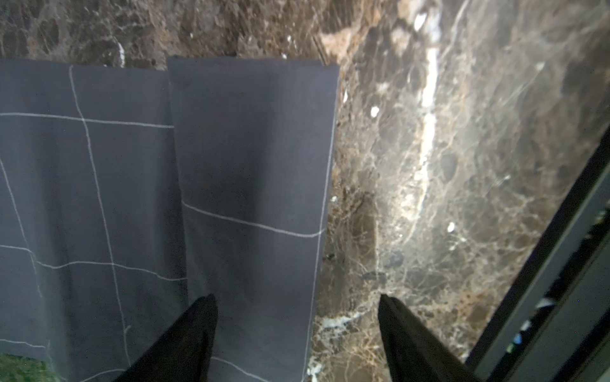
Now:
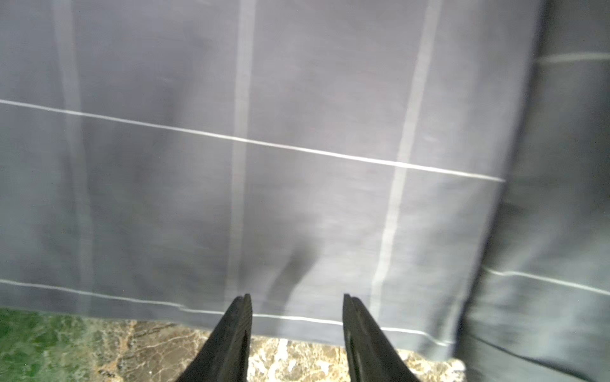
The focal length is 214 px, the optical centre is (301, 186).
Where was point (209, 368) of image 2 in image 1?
on the gripper
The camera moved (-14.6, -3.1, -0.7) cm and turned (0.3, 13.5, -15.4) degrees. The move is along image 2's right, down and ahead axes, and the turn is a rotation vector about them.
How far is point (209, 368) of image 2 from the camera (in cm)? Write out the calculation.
Match in image 1: it moves with the camera, so can't triangulate
Depth by eye ≈ 5.9 cm
